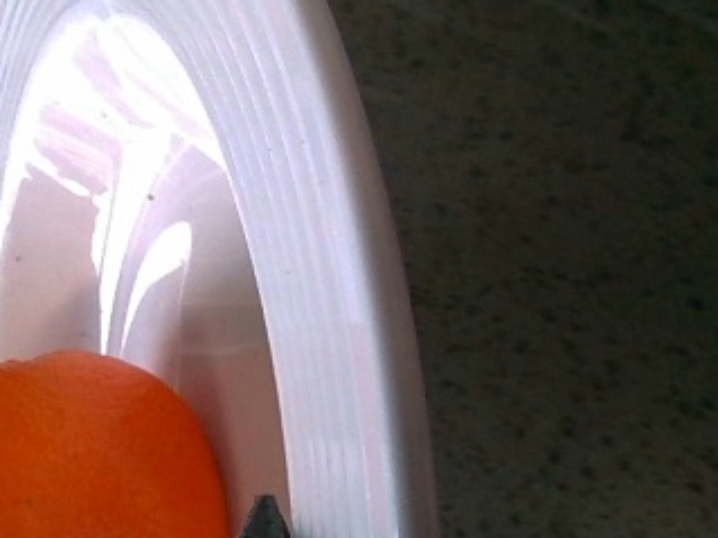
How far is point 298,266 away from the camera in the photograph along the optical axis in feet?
0.248

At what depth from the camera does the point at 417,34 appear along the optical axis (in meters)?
0.193

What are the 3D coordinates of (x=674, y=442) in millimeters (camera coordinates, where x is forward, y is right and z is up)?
(151, 51, -28)

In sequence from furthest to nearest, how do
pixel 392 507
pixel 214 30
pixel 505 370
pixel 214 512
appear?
pixel 505 370
pixel 214 512
pixel 214 30
pixel 392 507

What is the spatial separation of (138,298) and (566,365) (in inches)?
3.33

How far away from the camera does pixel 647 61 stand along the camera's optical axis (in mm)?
159

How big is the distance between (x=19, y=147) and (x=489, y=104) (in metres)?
0.097

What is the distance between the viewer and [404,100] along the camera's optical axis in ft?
0.639

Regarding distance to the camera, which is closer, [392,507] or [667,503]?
[392,507]

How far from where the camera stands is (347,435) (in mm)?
70

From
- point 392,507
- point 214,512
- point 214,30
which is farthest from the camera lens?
point 214,512

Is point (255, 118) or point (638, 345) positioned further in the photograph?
point (638, 345)

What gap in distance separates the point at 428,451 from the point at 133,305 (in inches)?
5.12

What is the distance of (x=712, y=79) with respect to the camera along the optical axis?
0.495 feet

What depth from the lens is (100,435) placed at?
0.141 m

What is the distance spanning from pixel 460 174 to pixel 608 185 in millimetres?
32

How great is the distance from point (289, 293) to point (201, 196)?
0.280 ft

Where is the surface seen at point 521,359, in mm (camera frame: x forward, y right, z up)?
(172, 30, -17)

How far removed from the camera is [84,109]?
169 mm

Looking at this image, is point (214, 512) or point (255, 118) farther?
point (214, 512)

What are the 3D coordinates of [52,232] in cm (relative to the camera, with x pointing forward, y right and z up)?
(19.3, -6.8, 0.8)

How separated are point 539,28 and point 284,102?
0.110 metres

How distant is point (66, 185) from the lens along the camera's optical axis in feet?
0.612
